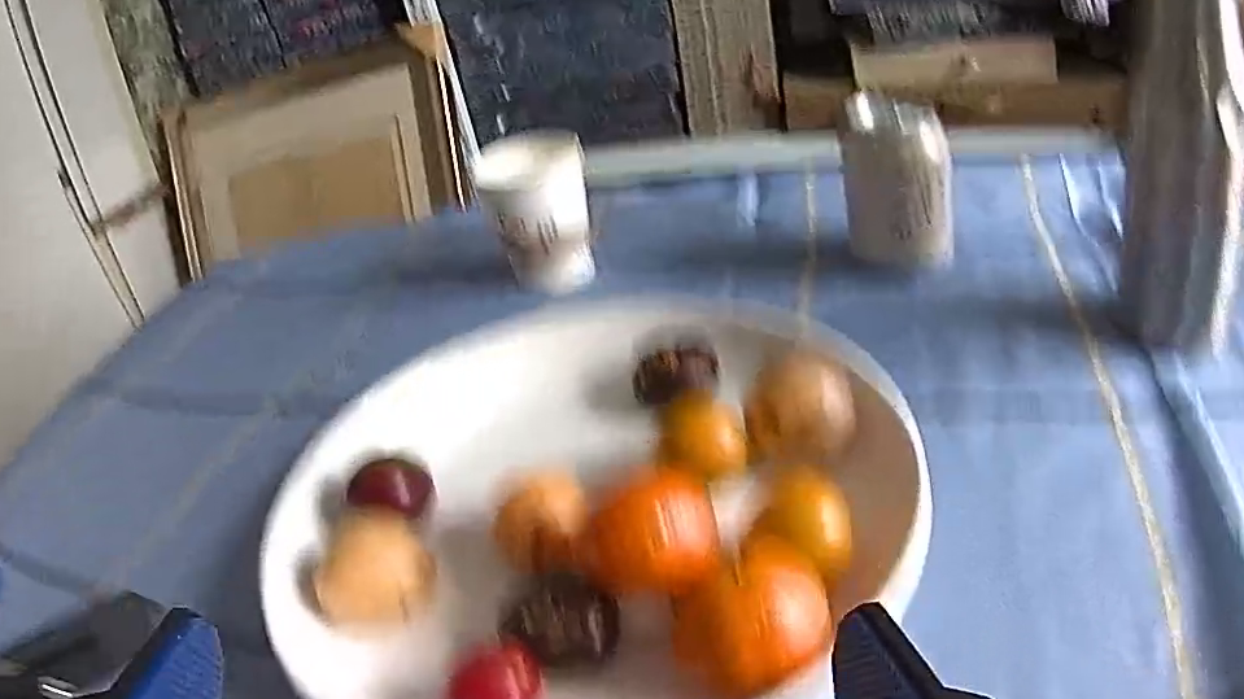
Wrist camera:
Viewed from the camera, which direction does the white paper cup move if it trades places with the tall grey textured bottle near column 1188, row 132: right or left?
right
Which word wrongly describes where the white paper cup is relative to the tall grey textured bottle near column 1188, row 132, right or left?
right
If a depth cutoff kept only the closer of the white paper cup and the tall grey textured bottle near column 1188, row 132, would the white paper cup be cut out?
yes
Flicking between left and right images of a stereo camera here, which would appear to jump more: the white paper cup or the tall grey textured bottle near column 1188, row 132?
the tall grey textured bottle
